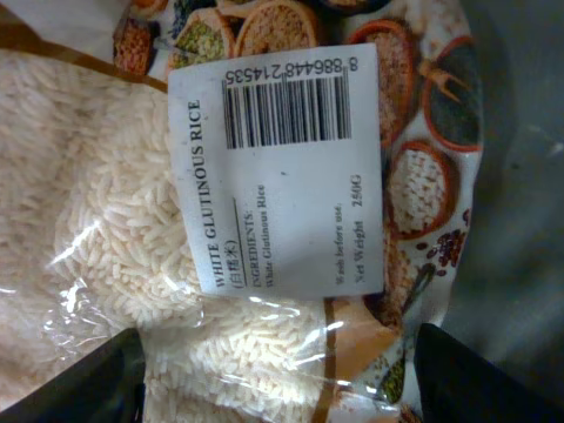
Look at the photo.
<question>How far is the spot at column 434, row 389 from me, looking through this camera, in m?</question>
<answer>0.085 meters.</answer>
<question>Which of the spot at column 483, row 283 and the spot at column 266, row 172 is at the greater distance from the camera?</question>
<answer>The spot at column 483, row 283.</answer>
<question>From the camera, how far is the spot at column 377, row 368, in m?</question>
<answer>0.089 meters.</answer>
<question>depth from camera for the spot at column 384, row 266
I need it in m.</question>
<answer>0.084 meters.</answer>
<question>Compute the depth of the spot at column 131, row 197 in camera coordinates. I need it in m.</question>
<answer>0.083 meters.</answer>
<question>Find the depth of the spot at column 563, row 80. I need it in m.</question>
<answer>0.087 meters.</answer>
